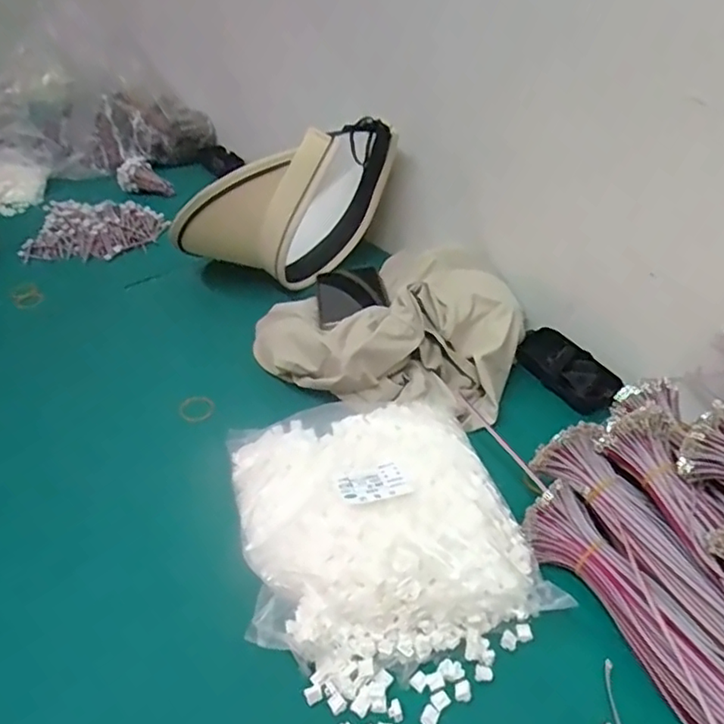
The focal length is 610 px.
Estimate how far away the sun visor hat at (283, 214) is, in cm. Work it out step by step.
Endpoints: (179, 249), (394, 131)
Physical size ≈ 28.2 cm
Apparent size = √((394 − 179)² + (249 − 131)²) = 245 px
Distance from the camera = focal length × physical size ÷ apparent size = 610 × 28.2 ÷ 245 = 70.2 cm
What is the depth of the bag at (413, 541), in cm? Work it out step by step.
Endpoints: (256, 603), (575, 603)
Physical size ≈ 23.2 cm
Apparent size = 575 − 256 = 319 px
Distance from the camera = focal length × physical size ÷ apparent size = 610 × 23.2 ÷ 319 = 44.4 cm
